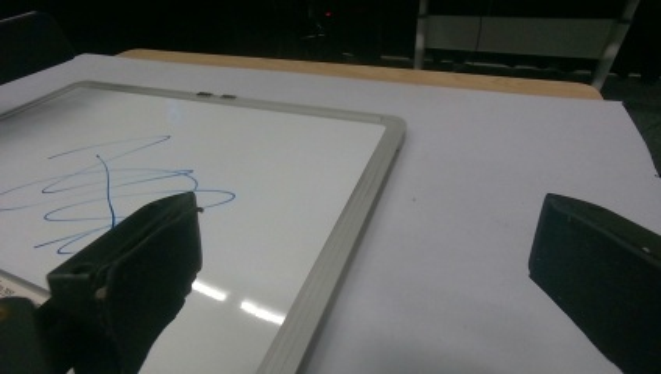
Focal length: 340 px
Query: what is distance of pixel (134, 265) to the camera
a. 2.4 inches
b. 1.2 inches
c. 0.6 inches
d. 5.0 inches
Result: a
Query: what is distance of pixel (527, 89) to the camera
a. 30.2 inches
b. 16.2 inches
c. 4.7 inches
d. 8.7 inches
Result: b
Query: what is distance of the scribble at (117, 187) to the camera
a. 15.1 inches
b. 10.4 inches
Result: b
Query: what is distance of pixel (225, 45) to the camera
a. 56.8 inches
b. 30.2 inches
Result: a
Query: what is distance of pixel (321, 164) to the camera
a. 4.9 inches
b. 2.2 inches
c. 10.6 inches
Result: c
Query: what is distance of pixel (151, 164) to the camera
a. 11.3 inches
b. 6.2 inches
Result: a
